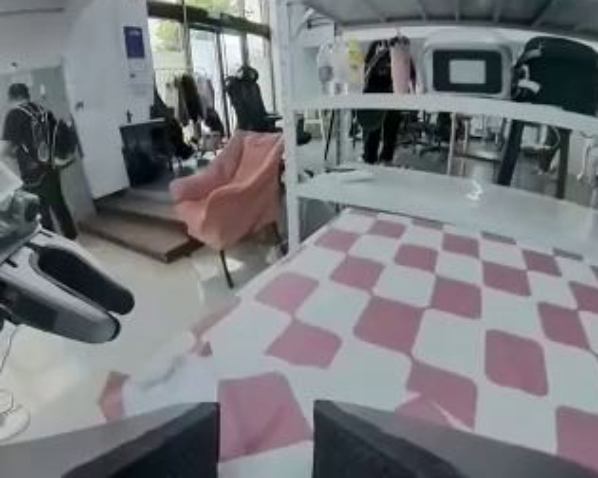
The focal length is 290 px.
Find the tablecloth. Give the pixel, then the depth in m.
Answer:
(523, 348), 0.265 m

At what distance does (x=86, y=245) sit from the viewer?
241.3cm

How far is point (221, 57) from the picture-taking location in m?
4.902

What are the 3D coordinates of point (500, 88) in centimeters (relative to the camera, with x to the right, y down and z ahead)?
(67.8, -50.9, 82.4)

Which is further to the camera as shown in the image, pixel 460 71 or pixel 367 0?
pixel 367 0

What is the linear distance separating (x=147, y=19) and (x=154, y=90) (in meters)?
1.095

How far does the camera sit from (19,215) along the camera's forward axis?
18.5 cm

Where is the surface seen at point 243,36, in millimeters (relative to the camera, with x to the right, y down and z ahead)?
(-1021, -4105, 5142)

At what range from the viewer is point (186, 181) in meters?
1.896

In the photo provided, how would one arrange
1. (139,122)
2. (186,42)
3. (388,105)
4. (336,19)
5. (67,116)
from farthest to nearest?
(186,42) → (139,122) → (67,116) → (336,19) → (388,105)

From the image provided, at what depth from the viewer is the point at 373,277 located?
0.401 m

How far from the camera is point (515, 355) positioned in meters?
0.256

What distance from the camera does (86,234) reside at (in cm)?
263.7

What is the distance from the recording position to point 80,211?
2774 mm

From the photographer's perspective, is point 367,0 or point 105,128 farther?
point 105,128

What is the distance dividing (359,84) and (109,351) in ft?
5.697

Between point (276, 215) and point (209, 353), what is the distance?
171.1cm

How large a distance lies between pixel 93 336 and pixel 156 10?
17.600 ft
